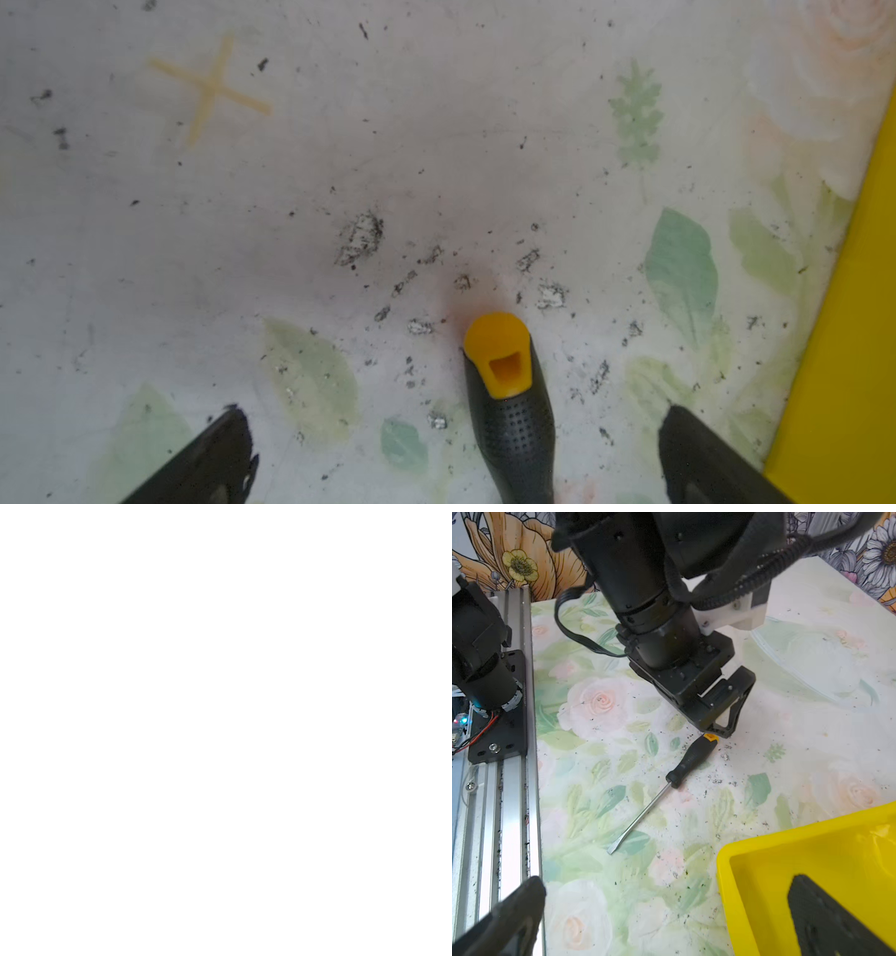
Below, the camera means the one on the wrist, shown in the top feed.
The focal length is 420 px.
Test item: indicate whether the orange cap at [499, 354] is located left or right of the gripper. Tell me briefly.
I'm going with right.
